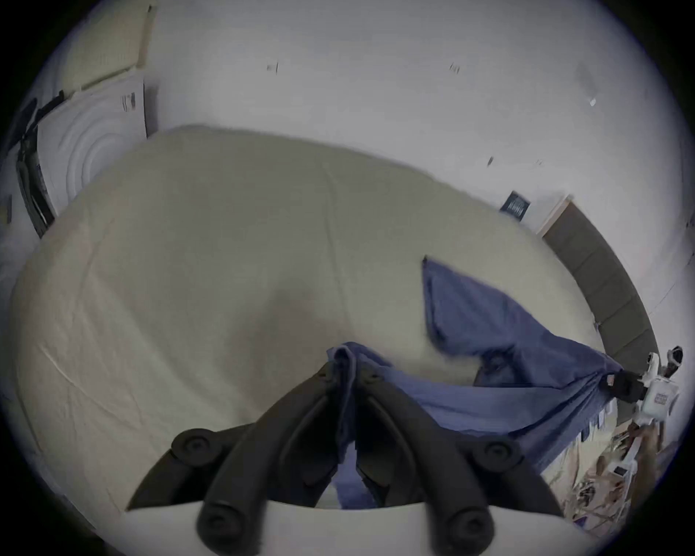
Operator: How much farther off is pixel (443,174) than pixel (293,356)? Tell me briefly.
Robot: Around 57.7 cm deeper.
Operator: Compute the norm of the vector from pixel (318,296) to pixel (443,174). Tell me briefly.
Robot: Approximately 84.8 cm.
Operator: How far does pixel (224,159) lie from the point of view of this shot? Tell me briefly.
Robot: Depth: 43.3 cm.
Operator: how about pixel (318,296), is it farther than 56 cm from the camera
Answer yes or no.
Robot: No
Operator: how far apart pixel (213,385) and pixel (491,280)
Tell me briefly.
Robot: 55.2 cm or so.
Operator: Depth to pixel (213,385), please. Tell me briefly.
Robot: Around 16.7 cm.
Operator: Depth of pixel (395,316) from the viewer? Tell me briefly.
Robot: It's 28.3 cm away.
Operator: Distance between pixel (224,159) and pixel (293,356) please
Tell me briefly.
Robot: 52.6 cm or so.
